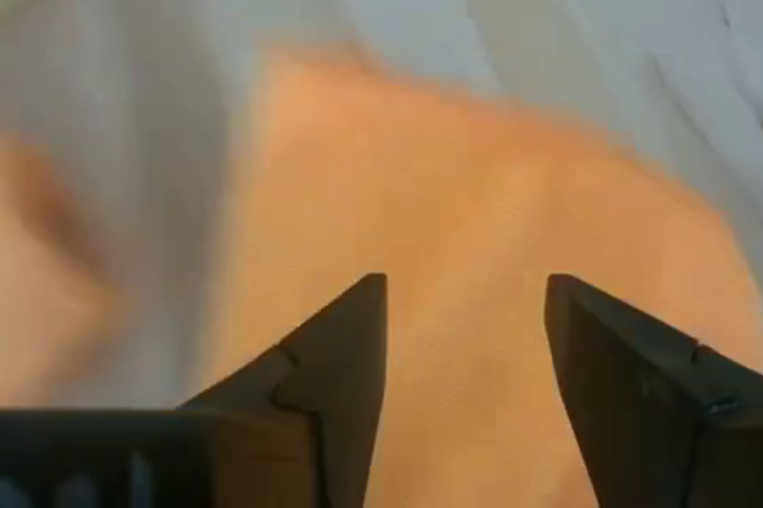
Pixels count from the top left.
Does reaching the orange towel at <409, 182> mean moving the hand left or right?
Left for the orange towel at <409, 182>.
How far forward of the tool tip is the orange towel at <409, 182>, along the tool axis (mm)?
67 millimeters along the approach axis.
